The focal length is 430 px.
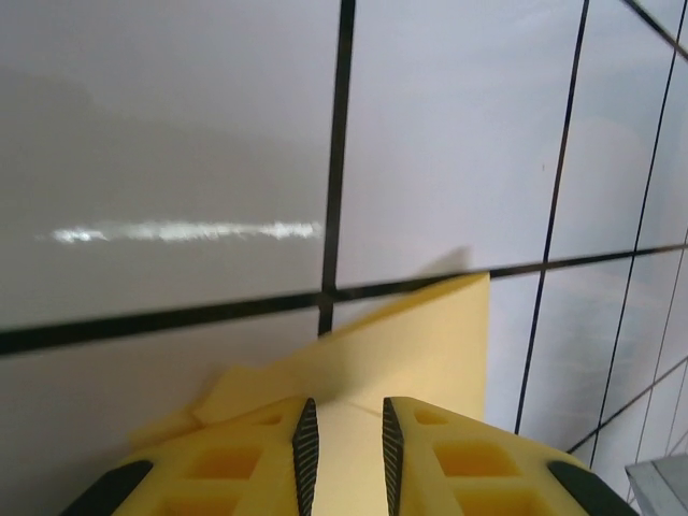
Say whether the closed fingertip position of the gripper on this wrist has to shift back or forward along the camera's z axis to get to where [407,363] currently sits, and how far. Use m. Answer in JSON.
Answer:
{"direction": "forward", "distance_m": 0.019}

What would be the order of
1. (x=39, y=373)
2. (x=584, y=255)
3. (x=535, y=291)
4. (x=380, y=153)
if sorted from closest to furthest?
1. (x=39, y=373)
2. (x=380, y=153)
3. (x=535, y=291)
4. (x=584, y=255)

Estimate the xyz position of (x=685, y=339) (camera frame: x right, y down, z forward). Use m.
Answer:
(0.278, 0.064, 0.340)

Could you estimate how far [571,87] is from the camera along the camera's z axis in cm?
14.3

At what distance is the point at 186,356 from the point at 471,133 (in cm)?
8.9

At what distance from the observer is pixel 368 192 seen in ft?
0.309

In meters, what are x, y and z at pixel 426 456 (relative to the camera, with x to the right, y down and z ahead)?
(0.013, 0.031, 0.066)

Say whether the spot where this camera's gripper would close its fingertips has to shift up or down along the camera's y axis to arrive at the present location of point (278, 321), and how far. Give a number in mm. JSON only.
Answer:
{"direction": "up", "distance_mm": 22}

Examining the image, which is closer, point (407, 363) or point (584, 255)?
point (407, 363)

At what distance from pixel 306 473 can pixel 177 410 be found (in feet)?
0.093

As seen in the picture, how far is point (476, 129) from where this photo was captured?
0.376 feet

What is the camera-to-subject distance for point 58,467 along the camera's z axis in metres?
0.065

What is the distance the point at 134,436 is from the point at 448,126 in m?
0.096

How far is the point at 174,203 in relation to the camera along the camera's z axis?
68 mm

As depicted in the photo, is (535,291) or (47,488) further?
(535,291)

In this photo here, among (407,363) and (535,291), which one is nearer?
(407,363)

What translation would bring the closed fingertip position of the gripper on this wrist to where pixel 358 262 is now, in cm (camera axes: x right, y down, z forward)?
(0.2, -3.4, 0.3)

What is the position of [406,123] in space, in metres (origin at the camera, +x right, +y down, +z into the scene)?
(0.015, -0.032, 0.098)

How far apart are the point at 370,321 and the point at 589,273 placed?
13.2 centimetres

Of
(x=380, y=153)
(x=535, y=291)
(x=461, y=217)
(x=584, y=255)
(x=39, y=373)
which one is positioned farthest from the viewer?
(x=584, y=255)

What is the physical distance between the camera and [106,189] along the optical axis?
62 millimetres

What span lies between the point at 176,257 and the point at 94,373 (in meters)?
0.022

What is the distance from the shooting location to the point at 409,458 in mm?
67

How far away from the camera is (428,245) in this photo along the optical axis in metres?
0.111

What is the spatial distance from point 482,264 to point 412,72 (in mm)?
61

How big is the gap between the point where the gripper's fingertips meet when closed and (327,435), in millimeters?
10

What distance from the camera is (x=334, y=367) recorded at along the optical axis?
0.096 meters
